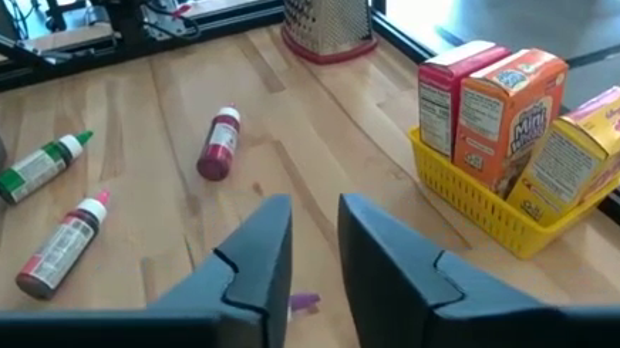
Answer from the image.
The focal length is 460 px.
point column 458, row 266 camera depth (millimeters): 73
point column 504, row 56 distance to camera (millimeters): 394
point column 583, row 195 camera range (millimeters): 350
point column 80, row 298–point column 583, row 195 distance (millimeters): 410
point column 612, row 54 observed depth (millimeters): 2166
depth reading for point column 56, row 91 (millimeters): 656
